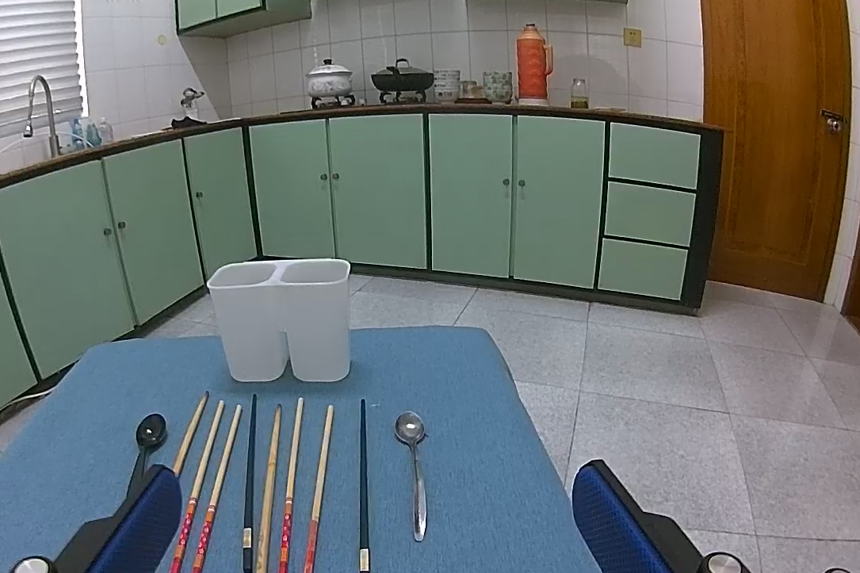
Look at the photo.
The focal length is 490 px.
Do you know how wide the white two-compartment utensil holder at column 281, row 311 is?
Answer:
roughly 144 millimeters
Please tell me the depth of the metal spoon at column 409, row 429 as seen from the camera.
Answer:
roughly 447 millimeters
